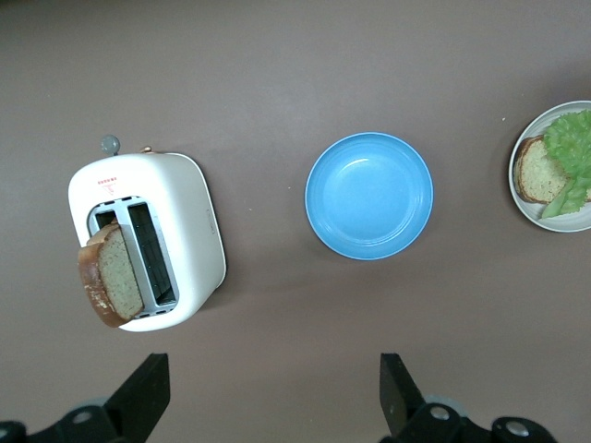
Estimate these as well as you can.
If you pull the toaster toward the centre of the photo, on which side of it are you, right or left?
Right.
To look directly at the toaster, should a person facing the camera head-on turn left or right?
Right.
